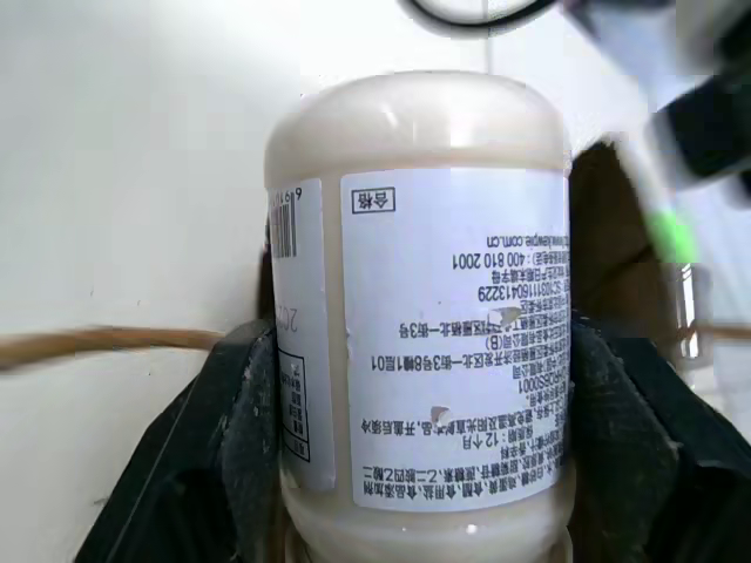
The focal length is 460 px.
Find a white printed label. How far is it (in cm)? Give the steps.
Location: (458, 311)
Edges: (454, 169), (462, 509)
Size in the image = sqrt((462 - 454)^2 + (509 - 169)^2) = 340 px
Real size: about 4.9 cm
Distance = focal length * real size / size in the image = 460 * 4.9 / 340 = 6.6 cm
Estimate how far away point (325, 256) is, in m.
0.070
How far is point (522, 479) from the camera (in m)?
0.069
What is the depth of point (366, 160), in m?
0.067
